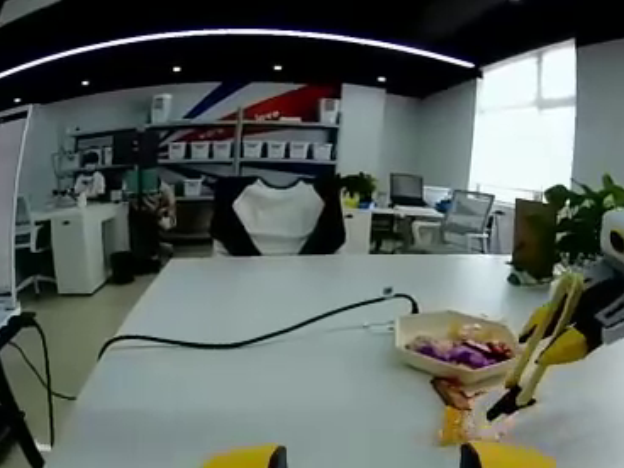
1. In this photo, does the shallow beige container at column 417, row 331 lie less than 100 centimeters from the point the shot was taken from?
Yes
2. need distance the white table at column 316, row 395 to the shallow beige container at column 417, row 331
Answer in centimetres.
24.2
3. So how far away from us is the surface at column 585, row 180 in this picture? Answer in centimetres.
225.4
